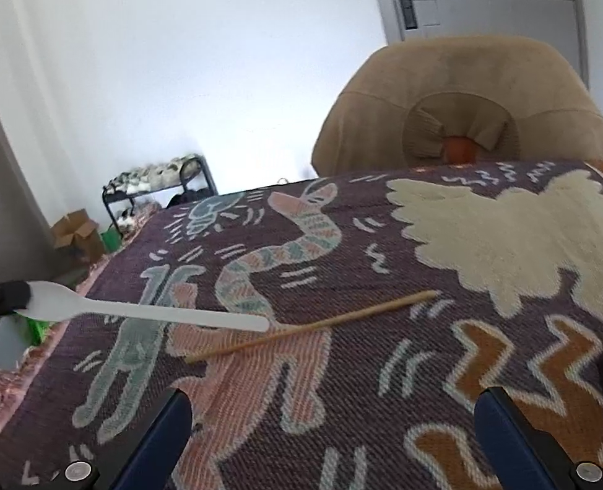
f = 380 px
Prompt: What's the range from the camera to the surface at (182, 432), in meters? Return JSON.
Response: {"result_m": 0.101}

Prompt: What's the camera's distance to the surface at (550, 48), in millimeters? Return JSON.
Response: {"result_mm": 471}

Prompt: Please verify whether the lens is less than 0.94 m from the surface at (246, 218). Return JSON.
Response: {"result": true}

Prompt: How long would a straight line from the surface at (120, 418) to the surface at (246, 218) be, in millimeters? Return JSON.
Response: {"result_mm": 283}

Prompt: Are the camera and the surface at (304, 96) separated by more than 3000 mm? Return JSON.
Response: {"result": false}

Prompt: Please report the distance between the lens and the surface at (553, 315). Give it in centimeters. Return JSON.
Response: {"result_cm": 21.5}

